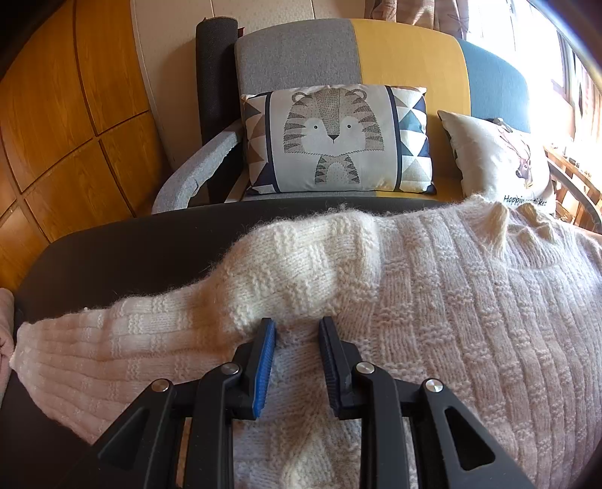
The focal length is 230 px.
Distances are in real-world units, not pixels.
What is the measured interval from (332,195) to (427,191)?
0.273m

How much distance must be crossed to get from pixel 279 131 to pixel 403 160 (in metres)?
0.320

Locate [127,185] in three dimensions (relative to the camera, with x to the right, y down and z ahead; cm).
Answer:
(-69.4, -31.9, 73.1)

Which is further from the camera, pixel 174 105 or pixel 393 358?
pixel 174 105

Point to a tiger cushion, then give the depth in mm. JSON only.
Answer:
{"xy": [335, 139], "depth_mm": 504}

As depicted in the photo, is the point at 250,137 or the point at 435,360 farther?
the point at 250,137

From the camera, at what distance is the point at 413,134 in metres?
0.470

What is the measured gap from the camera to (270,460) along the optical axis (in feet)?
0.247

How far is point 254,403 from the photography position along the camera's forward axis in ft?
0.217

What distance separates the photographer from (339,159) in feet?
1.714

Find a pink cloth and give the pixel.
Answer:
(6, 331)

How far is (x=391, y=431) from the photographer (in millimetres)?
47

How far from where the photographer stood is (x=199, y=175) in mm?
405

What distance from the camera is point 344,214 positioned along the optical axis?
5.71 inches

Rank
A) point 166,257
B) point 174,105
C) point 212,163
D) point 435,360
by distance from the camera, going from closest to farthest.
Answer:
point 435,360 → point 166,257 → point 212,163 → point 174,105

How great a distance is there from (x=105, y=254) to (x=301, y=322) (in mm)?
291

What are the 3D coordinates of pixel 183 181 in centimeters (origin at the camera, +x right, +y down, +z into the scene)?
(-20.7, -14.9, 37.0)

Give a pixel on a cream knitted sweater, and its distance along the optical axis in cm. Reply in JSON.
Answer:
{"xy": [452, 301], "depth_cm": 11.0}

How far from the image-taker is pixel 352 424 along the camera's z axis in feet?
0.267

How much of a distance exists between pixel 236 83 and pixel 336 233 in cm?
76.1

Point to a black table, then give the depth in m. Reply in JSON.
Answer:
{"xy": [131, 256], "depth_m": 0.219}
